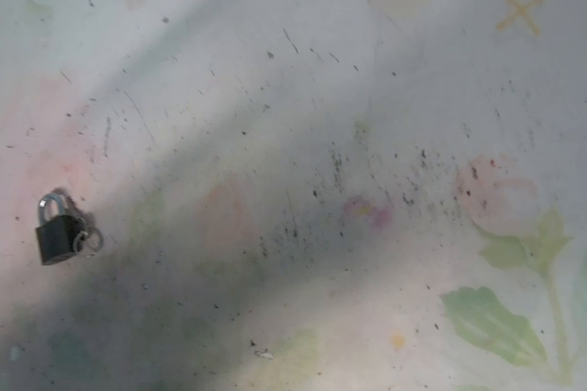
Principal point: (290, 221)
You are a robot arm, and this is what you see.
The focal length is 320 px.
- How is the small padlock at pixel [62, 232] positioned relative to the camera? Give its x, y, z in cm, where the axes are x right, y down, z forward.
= [-18.1, -0.6, 23.8]
